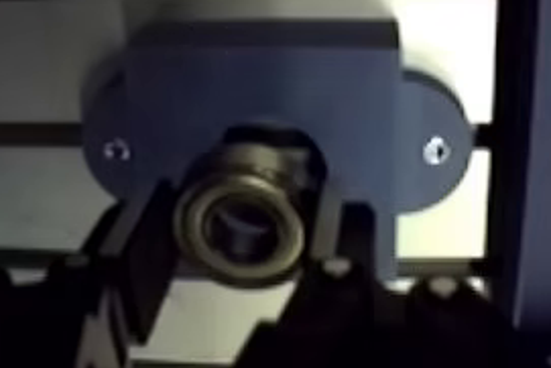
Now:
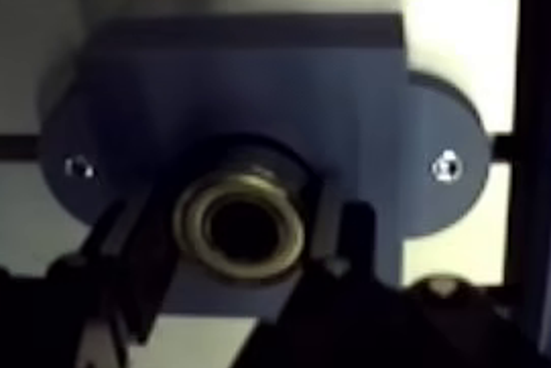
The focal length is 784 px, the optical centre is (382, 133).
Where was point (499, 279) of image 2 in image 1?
[481, 253]
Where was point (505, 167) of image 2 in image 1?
[485, 153]
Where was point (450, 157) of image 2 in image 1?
[438, 143]
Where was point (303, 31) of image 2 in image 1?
[315, 34]
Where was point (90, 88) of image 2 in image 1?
[134, 80]
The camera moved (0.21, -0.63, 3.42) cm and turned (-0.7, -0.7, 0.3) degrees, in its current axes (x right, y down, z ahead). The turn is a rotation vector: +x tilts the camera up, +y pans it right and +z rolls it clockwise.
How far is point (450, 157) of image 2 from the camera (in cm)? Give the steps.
In image 1: (438, 143)
Lens distortion: small
Without the rotation = (438, 143) rotated by (0.7, 0.7, -0.3) degrees = (448, 133)
Parallax in y = 133 - 157 = -24 px
Pixels from centre = 133 - 133 = 0 px
Depth = (focal length * move down - pixels from centre * move ahead) / parallax = (784 * (-0.63) - 0 * 3.42) / (-24) = (-493.92 - 0) / (-24) = -493.92 / (-24) = 20.6 cm
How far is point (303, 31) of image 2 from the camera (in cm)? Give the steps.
In image 1: (315, 34)
Lens distortion: small
Without the rotation = (315, 34) rotated by (0.7, 0.7, -0.3) degrees = (324, 25)
Parallax in x = 324 - 303 = 21 px
Pixels from centre = 324 - 382 = -58 px
Depth = (focal length * move right - pixels from centre * move ahead) / parallax = (784 * 0.21 - (-58) * 3.42) / 21 = (164.64 - (-198.36)) / 21 = 363 / 21 = 17.3 cm
